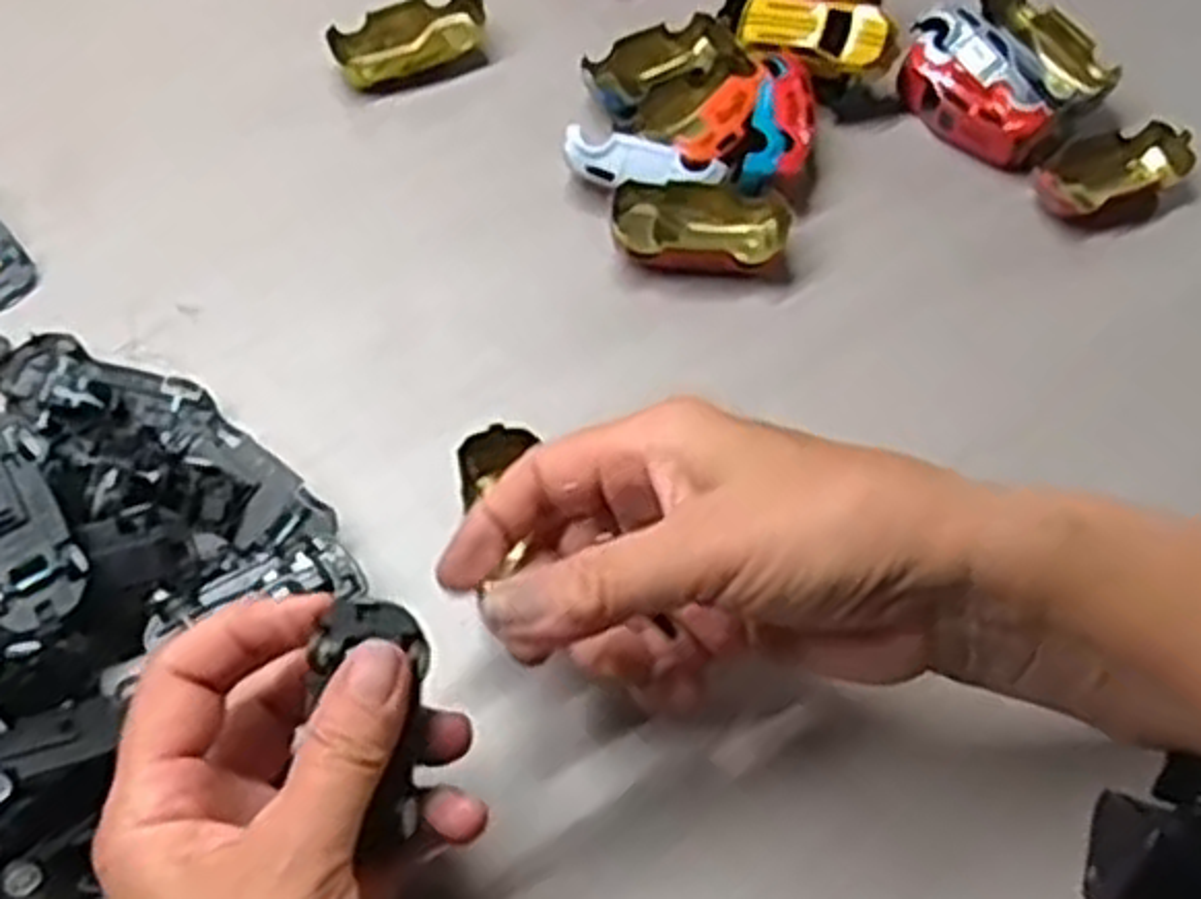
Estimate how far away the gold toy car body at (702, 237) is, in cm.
47.8
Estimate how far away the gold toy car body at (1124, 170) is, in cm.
49.8
